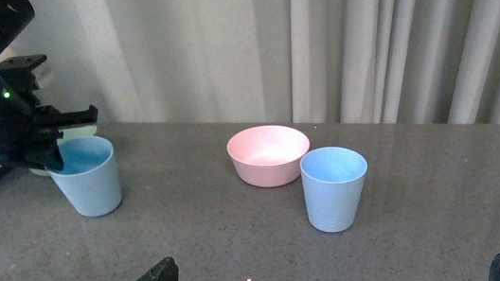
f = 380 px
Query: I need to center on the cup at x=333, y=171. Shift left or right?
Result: right
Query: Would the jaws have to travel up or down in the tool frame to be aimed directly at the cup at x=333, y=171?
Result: down
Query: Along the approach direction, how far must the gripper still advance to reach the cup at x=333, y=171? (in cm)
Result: 34.4
